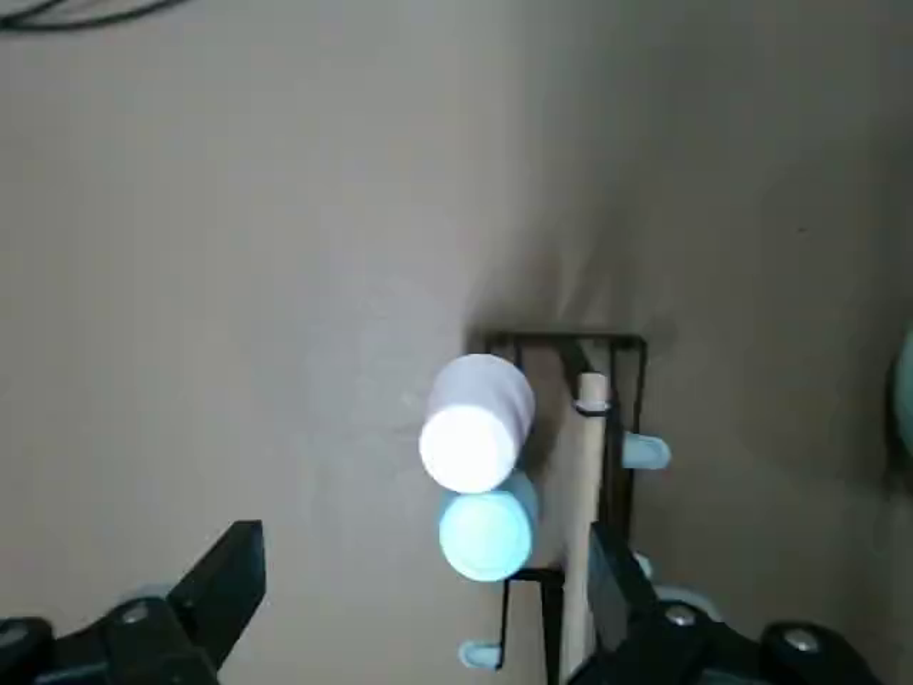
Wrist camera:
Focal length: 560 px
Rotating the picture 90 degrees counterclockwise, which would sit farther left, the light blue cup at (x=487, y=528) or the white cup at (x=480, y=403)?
The white cup
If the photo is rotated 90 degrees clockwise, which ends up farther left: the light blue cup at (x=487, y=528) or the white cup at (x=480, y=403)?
The light blue cup
